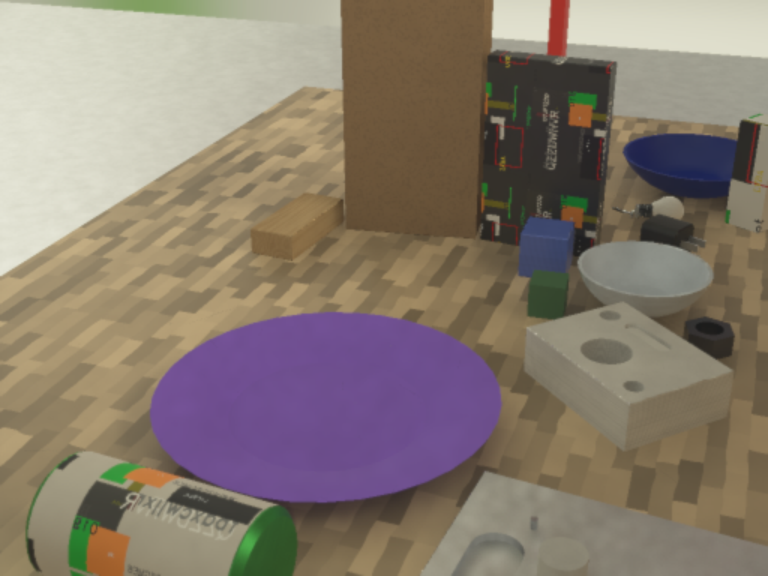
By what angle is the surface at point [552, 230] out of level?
~1 deg

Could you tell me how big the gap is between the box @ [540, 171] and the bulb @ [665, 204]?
~3 in

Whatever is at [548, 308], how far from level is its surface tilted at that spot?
~90 deg

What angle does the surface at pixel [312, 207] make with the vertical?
~89 deg

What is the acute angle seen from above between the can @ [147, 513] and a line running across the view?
~24 deg

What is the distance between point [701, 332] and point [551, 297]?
~4 in

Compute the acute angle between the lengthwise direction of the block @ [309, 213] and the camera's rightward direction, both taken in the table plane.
~65 deg

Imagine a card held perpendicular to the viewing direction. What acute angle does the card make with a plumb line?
~26 deg

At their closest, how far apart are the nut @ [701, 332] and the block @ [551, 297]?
~4 in

